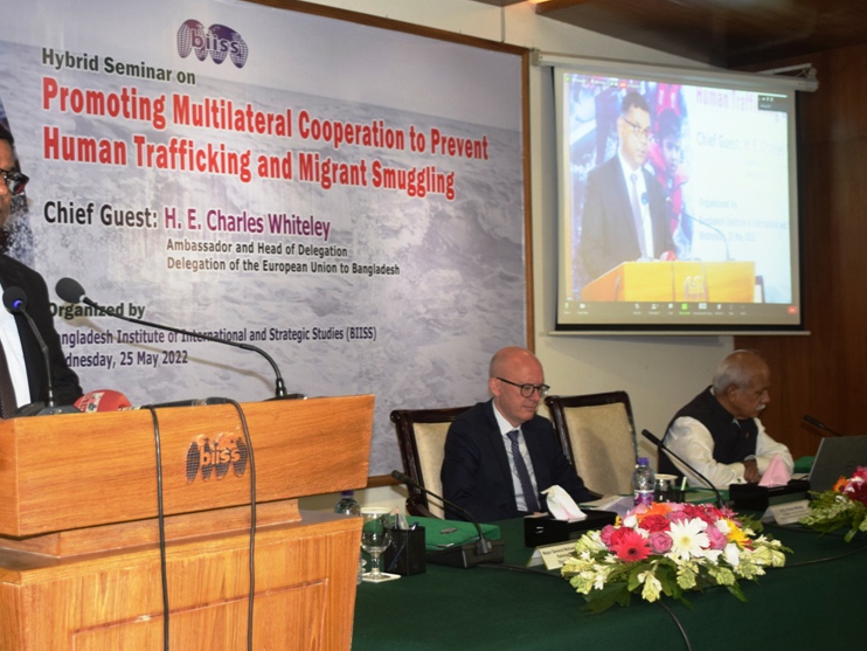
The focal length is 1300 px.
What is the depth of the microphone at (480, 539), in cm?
323.0
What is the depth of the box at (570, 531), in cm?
336.5
